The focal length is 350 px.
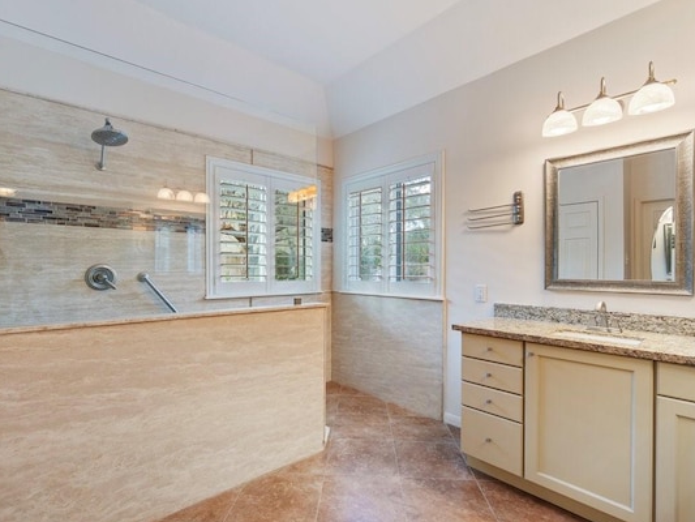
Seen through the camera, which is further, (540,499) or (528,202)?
(528,202)

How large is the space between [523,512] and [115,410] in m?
2.05

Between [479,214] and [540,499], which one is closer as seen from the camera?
[540,499]

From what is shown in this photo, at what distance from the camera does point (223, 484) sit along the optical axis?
194 centimetres

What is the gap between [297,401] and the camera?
2286 millimetres

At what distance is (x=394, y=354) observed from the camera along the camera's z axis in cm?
320

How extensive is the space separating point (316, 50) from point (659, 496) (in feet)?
11.1

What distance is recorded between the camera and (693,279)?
177 centimetres

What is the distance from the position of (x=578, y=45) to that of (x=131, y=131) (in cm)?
300

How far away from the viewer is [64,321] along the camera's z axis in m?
1.55

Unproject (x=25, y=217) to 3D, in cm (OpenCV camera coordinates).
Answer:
(-194, -26, 211)

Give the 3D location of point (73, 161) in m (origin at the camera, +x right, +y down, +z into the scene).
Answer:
(-1.80, -0.65, 2.30)

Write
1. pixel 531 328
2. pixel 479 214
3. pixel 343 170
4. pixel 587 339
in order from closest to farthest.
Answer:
pixel 587 339 → pixel 531 328 → pixel 479 214 → pixel 343 170

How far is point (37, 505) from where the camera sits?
1413 mm

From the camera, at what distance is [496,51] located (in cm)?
244

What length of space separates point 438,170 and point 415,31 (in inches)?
39.7

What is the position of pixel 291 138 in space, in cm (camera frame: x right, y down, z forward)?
(-49, -106, 310)

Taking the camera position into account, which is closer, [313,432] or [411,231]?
[313,432]

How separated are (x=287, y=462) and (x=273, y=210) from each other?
6.50ft

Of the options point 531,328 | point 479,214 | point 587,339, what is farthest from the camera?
point 479,214

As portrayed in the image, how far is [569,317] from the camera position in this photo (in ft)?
7.14

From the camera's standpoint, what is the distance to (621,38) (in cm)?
200

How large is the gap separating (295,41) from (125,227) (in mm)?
1882
